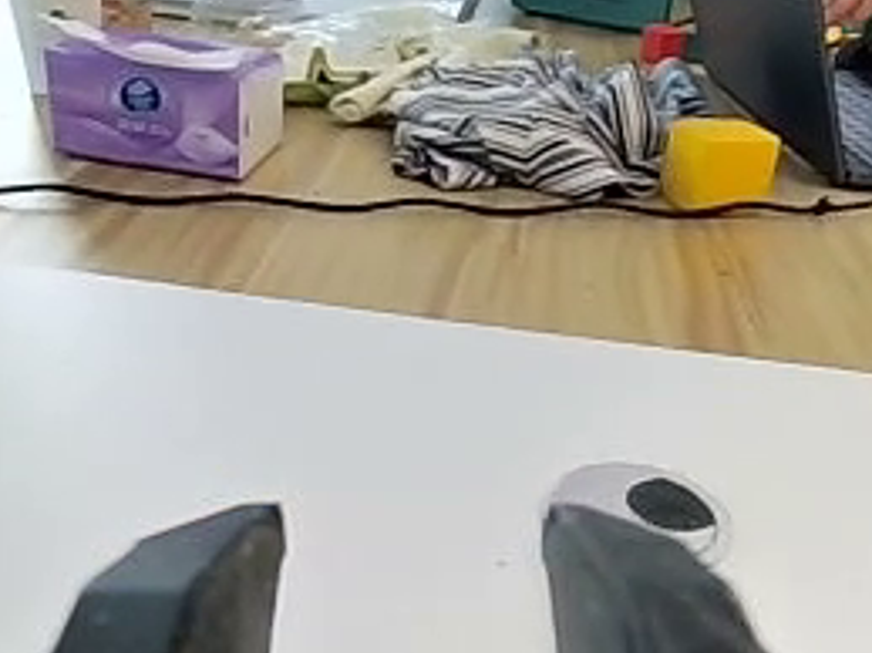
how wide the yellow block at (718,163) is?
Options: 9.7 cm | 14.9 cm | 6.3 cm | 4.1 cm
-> 6.3 cm
